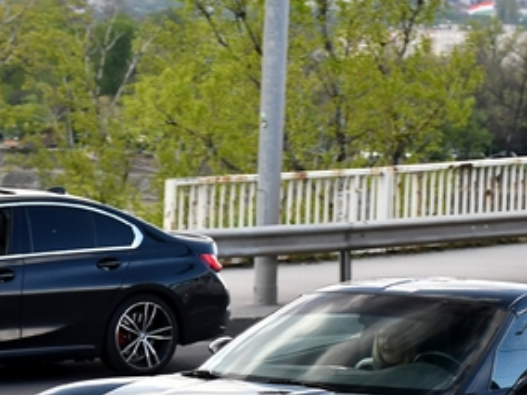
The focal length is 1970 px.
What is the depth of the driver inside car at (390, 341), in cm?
847.7
